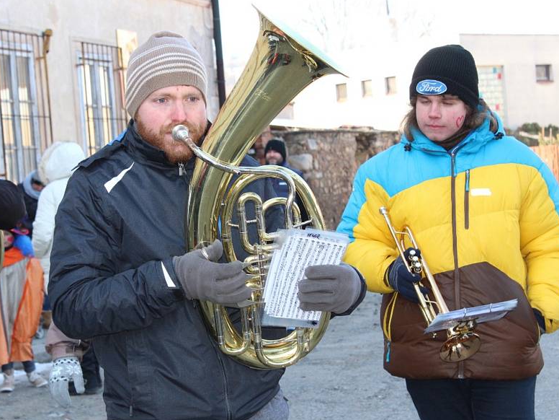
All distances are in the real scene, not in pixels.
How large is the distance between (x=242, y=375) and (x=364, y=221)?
1.05 meters

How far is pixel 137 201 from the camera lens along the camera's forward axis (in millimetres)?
2307

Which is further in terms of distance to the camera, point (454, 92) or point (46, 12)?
point (46, 12)

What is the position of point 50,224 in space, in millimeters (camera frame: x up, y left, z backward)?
(-107, 1658, -5937)

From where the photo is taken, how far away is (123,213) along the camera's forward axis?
2281mm

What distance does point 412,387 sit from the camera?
10.2 feet

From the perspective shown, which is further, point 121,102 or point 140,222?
point 121,102

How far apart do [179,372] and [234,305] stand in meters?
0.24

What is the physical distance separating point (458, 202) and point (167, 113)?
3.85ft

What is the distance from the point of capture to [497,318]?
2.83 m

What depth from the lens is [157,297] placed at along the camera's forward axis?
2.15m

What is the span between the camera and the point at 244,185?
2.32 metres

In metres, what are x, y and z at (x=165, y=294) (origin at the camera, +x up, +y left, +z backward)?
(-0.22, 0.30, -2.15)

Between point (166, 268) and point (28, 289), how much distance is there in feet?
14.6

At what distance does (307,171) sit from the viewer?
13181 mm

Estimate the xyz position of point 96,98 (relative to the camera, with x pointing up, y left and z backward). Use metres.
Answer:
(1.44, 2.37, -10.58)

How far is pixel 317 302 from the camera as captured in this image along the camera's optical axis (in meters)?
2.24

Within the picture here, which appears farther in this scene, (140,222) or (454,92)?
(454,92)

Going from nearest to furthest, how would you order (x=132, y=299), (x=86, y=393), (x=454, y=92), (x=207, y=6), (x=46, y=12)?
(x=132, y=299) → (x=454, y=92) → (x=86, y=393) → (x=46, y=12) → (x=207, y=6)

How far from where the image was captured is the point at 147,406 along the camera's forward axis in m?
2.24

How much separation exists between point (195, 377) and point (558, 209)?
1.57 meters

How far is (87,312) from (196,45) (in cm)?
1021

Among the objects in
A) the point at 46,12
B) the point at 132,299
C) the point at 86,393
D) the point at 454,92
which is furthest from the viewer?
the point at 46,12
